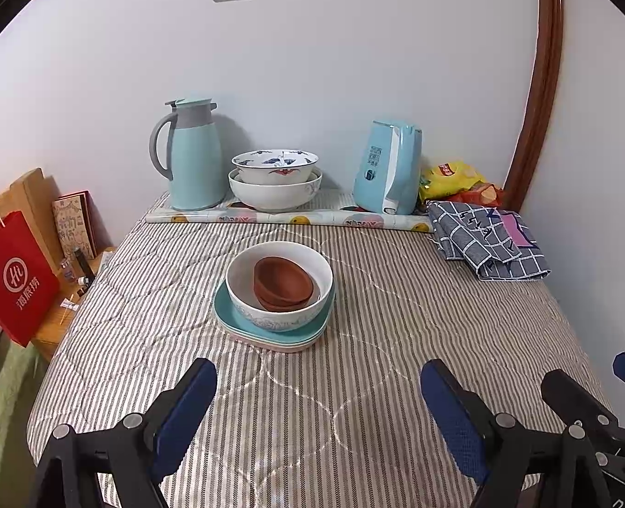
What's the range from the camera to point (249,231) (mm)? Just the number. 527
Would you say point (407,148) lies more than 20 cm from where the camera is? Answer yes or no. yes
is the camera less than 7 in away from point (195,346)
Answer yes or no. no
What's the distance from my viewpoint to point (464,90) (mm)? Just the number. 565
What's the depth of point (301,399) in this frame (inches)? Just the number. 10.7
